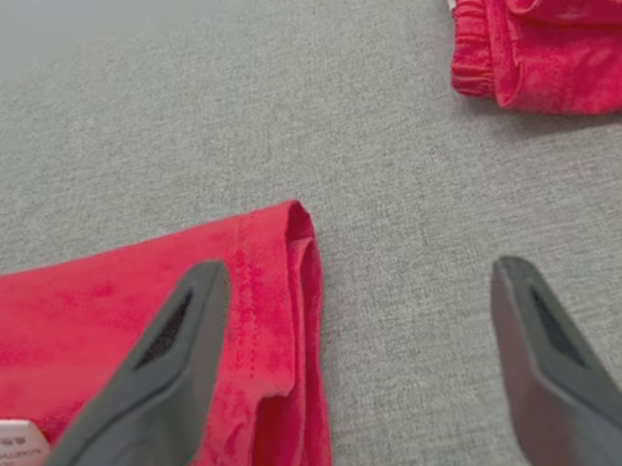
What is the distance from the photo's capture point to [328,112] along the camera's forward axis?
26.2cm

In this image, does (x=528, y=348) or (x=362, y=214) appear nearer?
(x=528, y=348)

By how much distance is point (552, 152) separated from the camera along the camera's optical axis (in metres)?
0.21

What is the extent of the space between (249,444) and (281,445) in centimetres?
1.6

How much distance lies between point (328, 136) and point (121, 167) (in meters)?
0.09

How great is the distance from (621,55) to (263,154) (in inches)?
5.16

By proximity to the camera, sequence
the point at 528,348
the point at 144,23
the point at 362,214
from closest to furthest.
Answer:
1. the point at 528,348
2. the point at 362,214
3. the point at 144,23

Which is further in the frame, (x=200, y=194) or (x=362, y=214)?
(x=200, y=194)

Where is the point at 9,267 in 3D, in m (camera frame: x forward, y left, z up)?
(0.253, 0.112, -0.013)

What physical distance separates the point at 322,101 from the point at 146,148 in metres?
0.08

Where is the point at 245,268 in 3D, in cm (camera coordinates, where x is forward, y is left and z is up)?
(18.8, 1.8, -1.0)

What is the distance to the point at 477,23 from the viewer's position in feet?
0.71

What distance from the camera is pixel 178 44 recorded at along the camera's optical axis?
358 millimetres

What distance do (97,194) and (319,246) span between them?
10.6 centimetres

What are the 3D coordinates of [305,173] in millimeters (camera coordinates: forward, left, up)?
(239, 2, 22)

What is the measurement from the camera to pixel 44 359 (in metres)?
0.20

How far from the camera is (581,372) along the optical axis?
0.267 ft

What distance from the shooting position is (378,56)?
28.2 cm

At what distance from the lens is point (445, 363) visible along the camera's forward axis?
174mm

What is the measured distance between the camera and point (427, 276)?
19.3 centimetres

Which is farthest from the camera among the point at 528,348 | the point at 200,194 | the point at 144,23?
the point at 144,23

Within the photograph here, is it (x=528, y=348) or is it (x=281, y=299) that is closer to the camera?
(x=528, y=348)

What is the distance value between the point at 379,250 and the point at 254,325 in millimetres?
50
